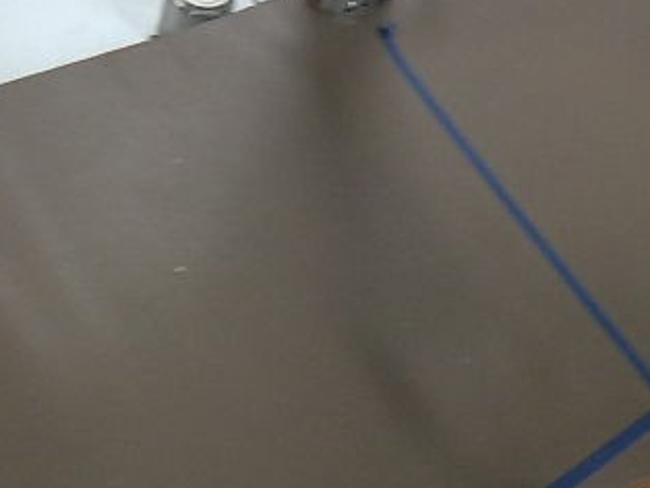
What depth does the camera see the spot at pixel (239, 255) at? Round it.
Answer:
60 centimetres.
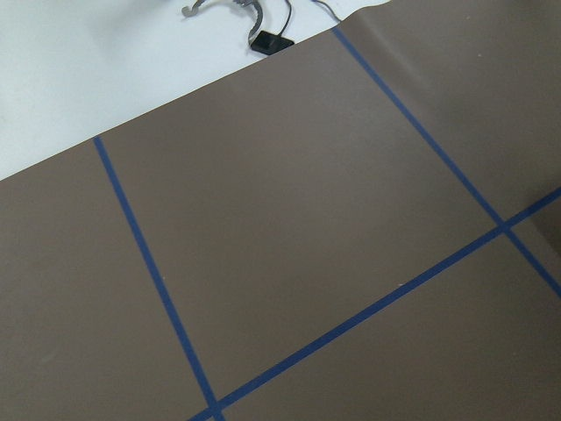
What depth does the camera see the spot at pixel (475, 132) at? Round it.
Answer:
57 centimetres.
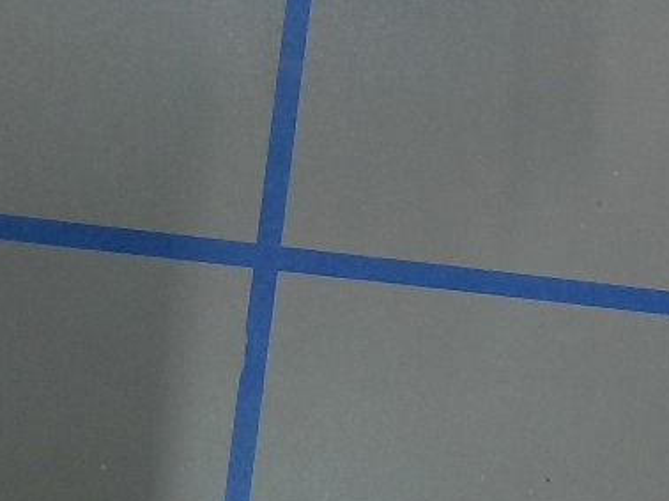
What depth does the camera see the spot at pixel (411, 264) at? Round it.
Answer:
34 centimetres.
